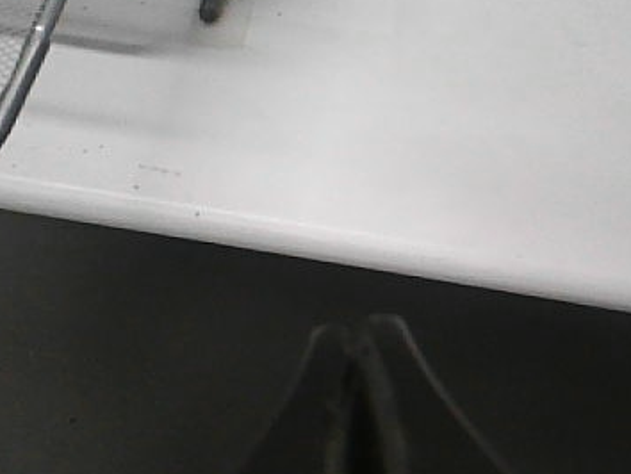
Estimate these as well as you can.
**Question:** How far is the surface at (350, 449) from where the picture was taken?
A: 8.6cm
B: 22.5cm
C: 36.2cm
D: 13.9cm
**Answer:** A: 8.6cm

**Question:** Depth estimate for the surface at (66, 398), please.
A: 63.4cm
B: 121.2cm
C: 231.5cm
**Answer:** B: 121.2cm

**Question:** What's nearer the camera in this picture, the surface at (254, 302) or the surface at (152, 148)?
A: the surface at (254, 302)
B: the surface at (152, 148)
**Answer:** B: the surface at (152, 148)

